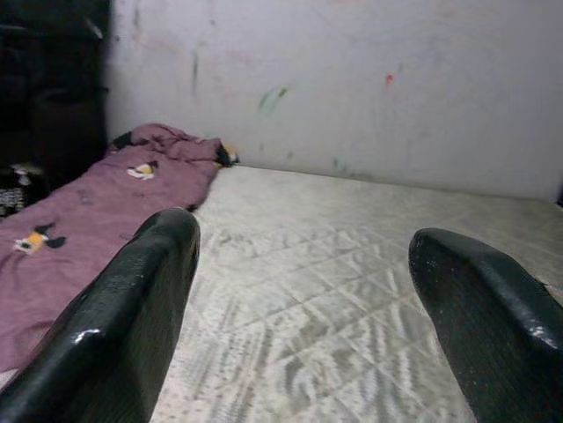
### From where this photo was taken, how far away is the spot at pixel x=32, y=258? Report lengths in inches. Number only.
30.1

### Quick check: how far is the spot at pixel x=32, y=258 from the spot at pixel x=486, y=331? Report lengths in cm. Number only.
91.3

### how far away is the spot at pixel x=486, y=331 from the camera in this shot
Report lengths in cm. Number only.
6.8

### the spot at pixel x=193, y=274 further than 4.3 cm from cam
yes

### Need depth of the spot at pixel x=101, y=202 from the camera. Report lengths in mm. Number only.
1010

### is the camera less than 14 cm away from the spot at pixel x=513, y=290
yes

